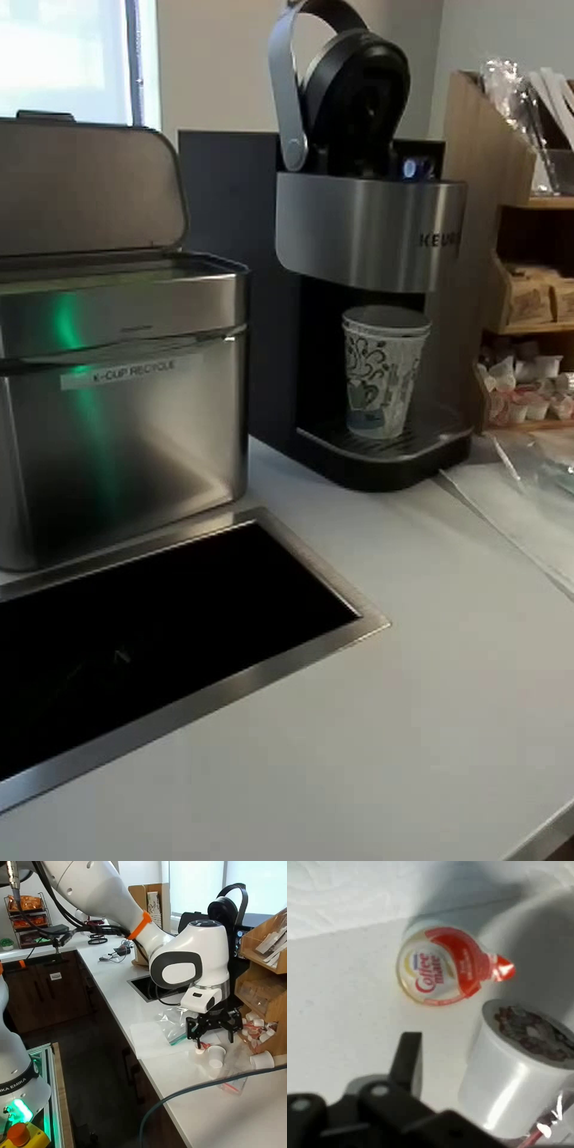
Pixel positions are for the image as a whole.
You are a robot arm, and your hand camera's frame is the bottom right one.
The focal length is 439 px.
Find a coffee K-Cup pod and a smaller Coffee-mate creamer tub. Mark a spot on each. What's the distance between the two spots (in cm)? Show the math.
Coffee K-Cup pod: pixel (520, 1068), depth ≈ 16.8 cm
Smaller Coffee-mate creamer tub: pixel (445, 965), depth ≈ 16.8 cm
Gap across the image ≈ 4.9 cm
Depth gap = 16.8 - 16.8 = 0.0 cm
Total distance = √(gap across the image² + depth gap²) = √(4.9² + 0.0²) = 4.9 cm
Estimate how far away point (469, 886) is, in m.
0.184
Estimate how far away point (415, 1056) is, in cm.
13.7
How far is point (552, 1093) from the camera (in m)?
0.178
